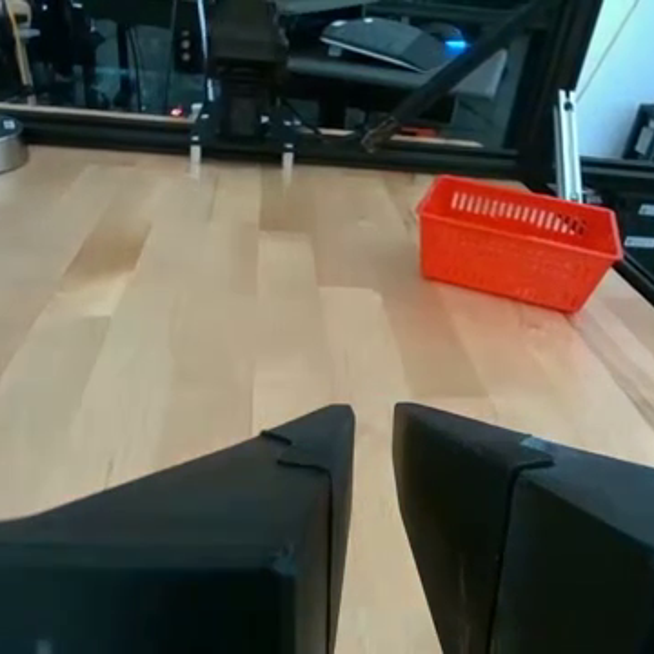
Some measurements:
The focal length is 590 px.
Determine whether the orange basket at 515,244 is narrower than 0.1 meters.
No

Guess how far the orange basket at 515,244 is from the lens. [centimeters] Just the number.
44.5

